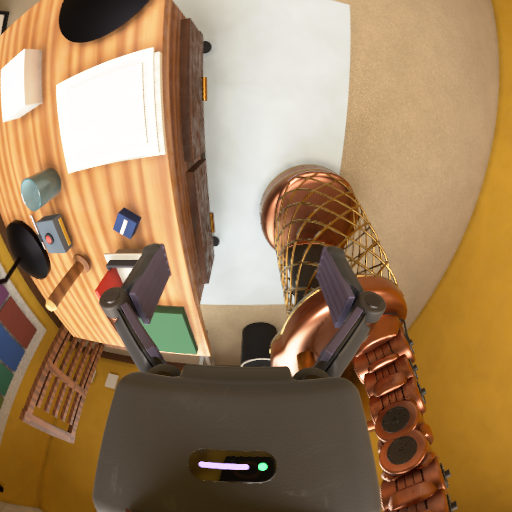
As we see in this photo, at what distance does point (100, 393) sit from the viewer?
1.970 m

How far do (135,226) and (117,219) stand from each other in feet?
0.164

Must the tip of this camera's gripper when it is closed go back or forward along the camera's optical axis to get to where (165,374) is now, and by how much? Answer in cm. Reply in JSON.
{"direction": "back", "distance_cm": 7.6}

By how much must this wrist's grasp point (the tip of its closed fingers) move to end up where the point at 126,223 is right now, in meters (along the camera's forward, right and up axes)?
(0.313, -0.292, 0.078)

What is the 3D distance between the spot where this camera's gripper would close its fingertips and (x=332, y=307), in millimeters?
60

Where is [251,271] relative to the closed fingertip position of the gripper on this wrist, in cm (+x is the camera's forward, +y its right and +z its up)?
(143.8, -2.4, -10.8)

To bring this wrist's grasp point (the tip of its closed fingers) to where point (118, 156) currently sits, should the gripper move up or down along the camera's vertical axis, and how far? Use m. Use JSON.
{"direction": "up", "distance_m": 0.211}

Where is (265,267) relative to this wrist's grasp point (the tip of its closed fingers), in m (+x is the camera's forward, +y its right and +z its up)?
(1.420, 0.075, -0.079)

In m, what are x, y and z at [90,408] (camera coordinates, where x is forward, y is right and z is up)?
(1.761, -2.095, -1.931)

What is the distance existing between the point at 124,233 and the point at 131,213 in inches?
2.03

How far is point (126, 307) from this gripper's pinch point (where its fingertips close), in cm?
7.4

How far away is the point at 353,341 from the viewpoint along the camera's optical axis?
82 mm

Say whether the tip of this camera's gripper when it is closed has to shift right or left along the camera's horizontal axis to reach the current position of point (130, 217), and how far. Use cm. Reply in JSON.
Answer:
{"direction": "left", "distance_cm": 28.5}

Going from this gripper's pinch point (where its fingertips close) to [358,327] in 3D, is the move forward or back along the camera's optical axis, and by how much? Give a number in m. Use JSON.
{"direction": "back", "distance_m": 0.054}

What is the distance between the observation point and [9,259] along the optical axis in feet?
4.266

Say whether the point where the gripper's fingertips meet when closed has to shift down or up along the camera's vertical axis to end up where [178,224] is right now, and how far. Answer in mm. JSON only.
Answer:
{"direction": "up", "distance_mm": 78}

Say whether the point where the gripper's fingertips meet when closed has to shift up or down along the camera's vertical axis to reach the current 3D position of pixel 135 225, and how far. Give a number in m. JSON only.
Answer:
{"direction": "up", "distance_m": 0.073}

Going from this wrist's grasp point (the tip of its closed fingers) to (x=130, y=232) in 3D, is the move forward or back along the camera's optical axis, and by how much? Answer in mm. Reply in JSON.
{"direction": "forward", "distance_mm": 332}

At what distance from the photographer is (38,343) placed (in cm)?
156.7

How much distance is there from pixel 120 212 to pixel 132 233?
5.9cm
